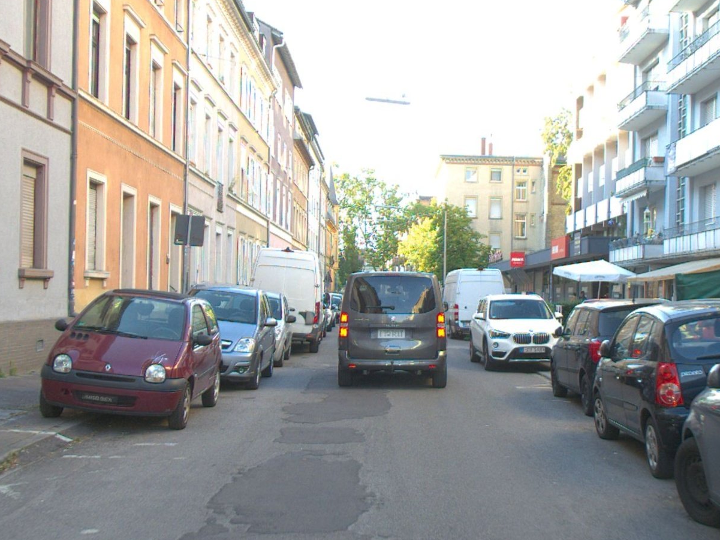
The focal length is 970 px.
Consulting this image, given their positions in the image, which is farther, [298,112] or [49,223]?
[298,112]

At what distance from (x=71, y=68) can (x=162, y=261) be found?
8401 millimetres

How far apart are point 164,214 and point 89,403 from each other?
16362 mm

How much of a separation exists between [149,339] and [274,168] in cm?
4149

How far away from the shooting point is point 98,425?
11016 mm

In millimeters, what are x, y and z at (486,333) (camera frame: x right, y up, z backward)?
(2779, -1329, -21166)

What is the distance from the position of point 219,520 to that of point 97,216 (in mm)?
15076

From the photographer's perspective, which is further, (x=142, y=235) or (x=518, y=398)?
(x=142, y=235)

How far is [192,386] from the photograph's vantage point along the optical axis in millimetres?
11169

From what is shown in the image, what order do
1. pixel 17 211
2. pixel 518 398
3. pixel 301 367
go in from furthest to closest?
pixel 301 367, pixel 17 211, pixel 518 398

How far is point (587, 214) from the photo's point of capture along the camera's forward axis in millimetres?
74029

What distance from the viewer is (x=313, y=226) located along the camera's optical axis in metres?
80.3

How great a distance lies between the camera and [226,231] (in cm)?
3663

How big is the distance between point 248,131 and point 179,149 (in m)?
14.0

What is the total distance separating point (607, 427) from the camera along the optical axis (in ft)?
36.1

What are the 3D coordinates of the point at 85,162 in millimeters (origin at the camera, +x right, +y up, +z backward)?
(-5431, 2019, -19482)

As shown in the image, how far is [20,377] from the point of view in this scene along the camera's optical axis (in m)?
15.5

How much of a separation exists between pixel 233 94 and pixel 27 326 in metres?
23.3

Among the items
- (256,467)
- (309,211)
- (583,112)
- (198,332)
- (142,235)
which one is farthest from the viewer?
(583,112)

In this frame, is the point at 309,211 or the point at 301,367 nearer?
the point at 301,367

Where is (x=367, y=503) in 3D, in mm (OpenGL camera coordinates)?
(54, -1666, -7199)

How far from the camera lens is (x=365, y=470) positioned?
28.6ft

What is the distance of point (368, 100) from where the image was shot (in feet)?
96.2
